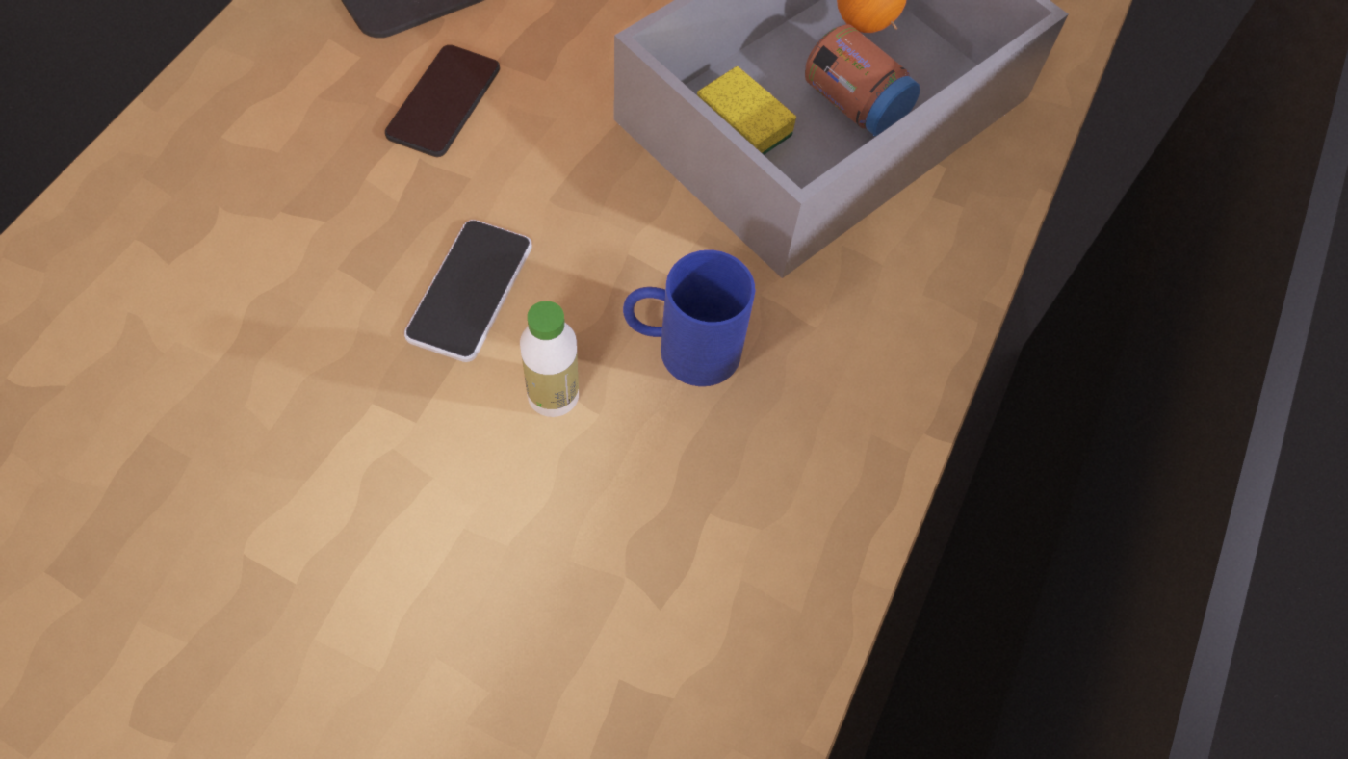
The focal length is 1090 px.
> Compare the bottle located at (x=550, y=360) with the phone located at (x=442, y=100): which one is closer to the camera? Tell me briefly.
the bottle
> Camera-wise, the spot at pixel (x=847, y=111) or the spot at pixel (x=1106, y=90), which is closer? Answer in a sentence.
The nearer one is the spot at pixel (x=847, y=111).
> From where the camera sits, does the spot at pixel (x=1081, y=175) lie nearer than the sponge located at (x=749, y=109)? Write 1 for yes and 0 for no.
0
> Check if the spot at pixel (x=802, y=742) is closer to camera than the spot at pixel (x=302, y=96). Write 1 for yes and 0 for no.
1
